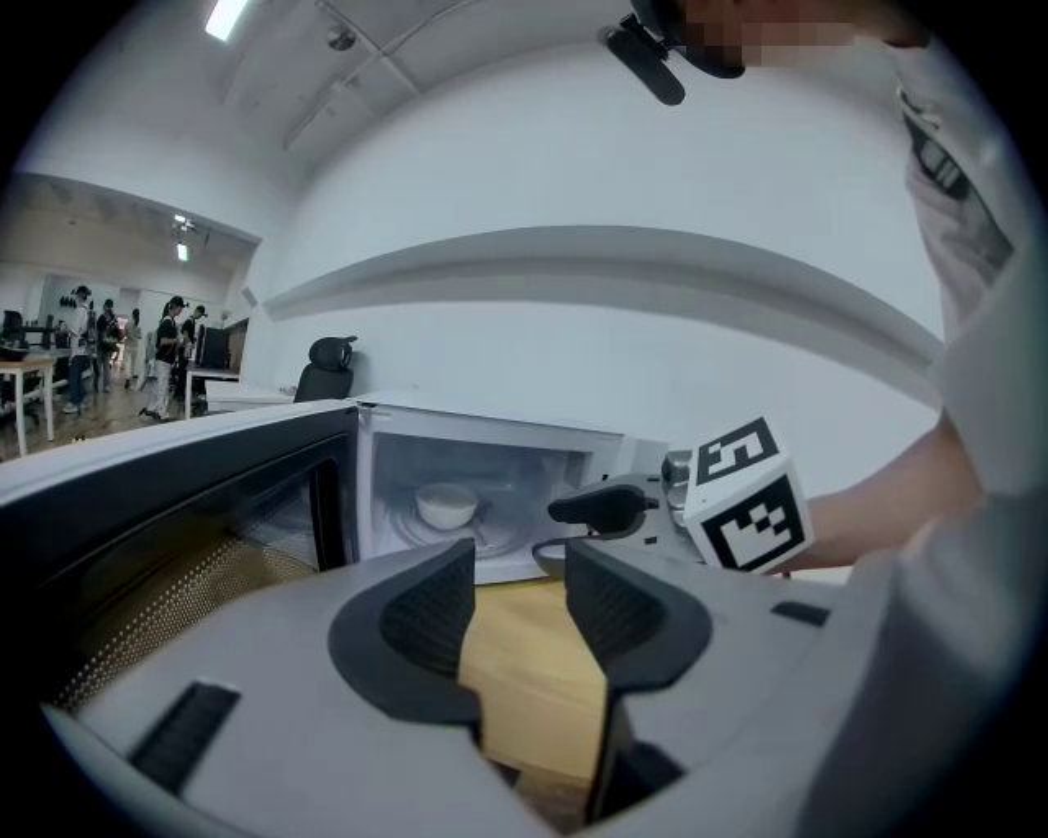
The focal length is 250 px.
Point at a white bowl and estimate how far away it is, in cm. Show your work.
Pixel: (446, 504)
Endpoints: (418, 506), (477, 506)
Size in pixels = 477 - 418 = 59 px
Actual size ~ 9.3 cm
Depth = focal length * actual size / size in pixels = 250 * 9.3 / 59 = 39.4 cm
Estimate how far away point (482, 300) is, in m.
0.83
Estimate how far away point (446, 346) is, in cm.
88.9
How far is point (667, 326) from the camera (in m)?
0.61
